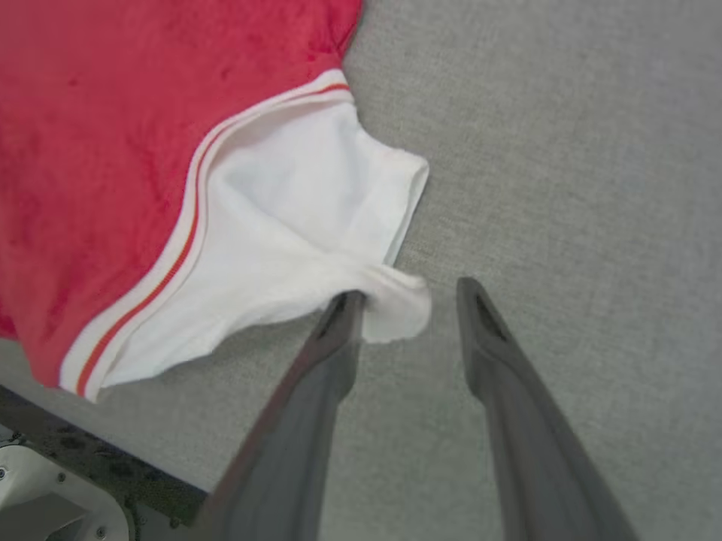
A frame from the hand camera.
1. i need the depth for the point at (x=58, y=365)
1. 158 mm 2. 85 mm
1. 158 mm
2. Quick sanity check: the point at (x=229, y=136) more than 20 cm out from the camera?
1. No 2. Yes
1. No
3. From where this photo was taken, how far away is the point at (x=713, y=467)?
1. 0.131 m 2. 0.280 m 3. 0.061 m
1. 0.131 m
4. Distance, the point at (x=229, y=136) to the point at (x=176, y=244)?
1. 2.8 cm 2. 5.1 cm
2. 5.1 cm
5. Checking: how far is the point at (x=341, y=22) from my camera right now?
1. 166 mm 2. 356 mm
1. 166 mm
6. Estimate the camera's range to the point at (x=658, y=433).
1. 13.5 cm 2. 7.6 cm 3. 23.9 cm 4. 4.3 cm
1. 13.5 cm
